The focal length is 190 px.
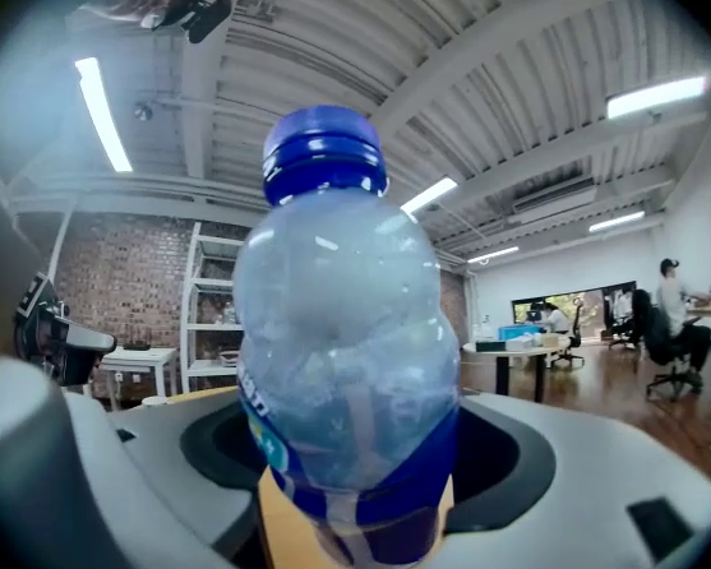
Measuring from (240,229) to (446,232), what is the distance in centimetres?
385.8

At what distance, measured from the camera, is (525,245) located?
355.7cm

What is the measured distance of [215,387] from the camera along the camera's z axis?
67.95 inches

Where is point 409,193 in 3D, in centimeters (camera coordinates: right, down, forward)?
(79.3, -137.3, 271.3)

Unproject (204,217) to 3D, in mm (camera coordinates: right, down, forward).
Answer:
(-1886, -856, 2041)

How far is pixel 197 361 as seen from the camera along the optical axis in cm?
157.5

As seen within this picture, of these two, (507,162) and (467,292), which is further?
(467,292)

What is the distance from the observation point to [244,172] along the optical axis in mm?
2098

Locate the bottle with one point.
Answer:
(340, 341)

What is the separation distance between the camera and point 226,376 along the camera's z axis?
6.000ft

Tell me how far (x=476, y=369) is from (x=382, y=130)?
368.7 centimetres

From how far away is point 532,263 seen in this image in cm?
365.1

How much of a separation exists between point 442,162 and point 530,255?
3.46 metres

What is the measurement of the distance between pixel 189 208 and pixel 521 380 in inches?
193.36

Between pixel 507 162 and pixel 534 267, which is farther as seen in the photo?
pixel 534 267

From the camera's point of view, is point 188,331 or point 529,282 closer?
point 188,331

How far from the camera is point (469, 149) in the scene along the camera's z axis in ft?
5.92

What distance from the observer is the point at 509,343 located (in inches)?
44.65
